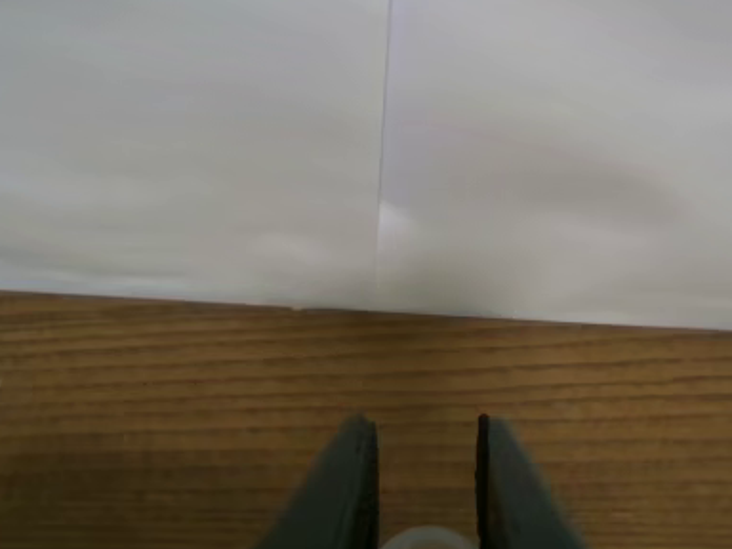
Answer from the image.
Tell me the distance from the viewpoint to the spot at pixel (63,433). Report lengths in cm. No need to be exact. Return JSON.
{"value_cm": 24}
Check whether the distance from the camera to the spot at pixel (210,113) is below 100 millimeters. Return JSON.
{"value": false}
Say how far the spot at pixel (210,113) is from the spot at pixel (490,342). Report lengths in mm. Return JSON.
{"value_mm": 148}
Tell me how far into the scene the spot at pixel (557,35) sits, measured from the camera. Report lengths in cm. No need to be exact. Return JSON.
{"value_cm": 19}
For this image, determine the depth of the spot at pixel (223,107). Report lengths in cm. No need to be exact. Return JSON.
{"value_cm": 22}
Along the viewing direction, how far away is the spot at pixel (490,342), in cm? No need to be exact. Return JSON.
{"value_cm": 27}
